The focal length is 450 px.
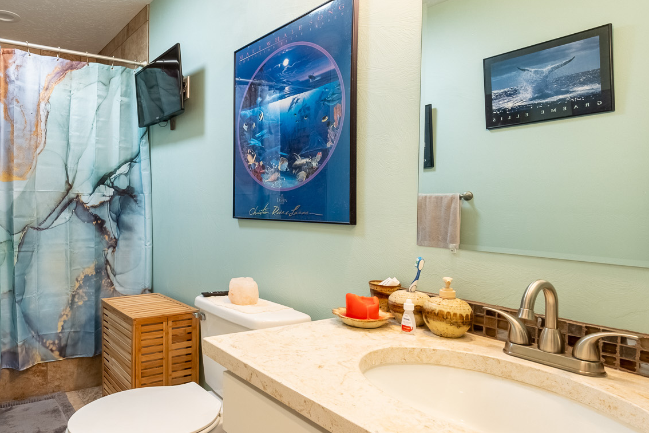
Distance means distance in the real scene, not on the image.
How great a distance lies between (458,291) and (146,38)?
2.36m

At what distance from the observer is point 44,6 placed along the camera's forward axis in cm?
242

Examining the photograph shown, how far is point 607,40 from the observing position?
958 millimetres

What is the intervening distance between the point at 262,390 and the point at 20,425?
1.90 metres

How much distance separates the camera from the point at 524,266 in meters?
1.10

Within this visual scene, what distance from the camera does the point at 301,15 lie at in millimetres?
1566

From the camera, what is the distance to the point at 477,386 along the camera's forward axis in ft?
3.27

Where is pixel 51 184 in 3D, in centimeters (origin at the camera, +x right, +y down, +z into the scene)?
(-149, -17, 219)

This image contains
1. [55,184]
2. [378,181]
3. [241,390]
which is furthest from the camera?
[55,184]

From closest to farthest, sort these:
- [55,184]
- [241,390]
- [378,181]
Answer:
[241,390] < [378,181] < [55,184]

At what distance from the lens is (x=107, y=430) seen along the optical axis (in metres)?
1.23

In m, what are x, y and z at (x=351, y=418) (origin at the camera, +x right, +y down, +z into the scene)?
(0.03, 0.28, 0.68)

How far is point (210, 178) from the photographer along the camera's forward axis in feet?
6.84

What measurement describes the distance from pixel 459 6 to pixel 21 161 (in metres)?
2.14

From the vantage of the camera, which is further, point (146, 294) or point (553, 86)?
point (146, 294)

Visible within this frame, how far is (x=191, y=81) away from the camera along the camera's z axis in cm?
218

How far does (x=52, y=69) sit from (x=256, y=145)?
1388 mm

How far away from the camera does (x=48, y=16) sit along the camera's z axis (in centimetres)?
258

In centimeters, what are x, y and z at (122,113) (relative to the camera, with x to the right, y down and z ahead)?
(-121, -61, 244)

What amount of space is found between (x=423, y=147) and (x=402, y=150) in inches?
2.7

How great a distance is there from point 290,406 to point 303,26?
4.04 feet

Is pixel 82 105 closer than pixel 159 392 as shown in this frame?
No

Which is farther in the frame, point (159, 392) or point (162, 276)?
point (162, 276)
